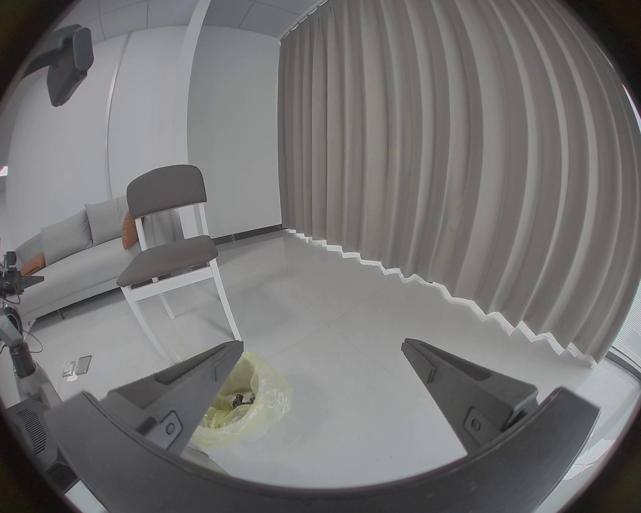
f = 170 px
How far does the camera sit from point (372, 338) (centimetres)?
Looks like 73.6 centimetres.
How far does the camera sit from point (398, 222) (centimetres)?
Looks like 114.1 centimetres.
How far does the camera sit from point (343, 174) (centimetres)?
Looks like 147.1 centimetres.
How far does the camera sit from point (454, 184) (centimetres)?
Looks like 79.7 centimetres.
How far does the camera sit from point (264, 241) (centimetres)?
Looks like 203.3 centimetres.
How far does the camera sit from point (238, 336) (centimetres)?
Looks like 71.1 centimetres.
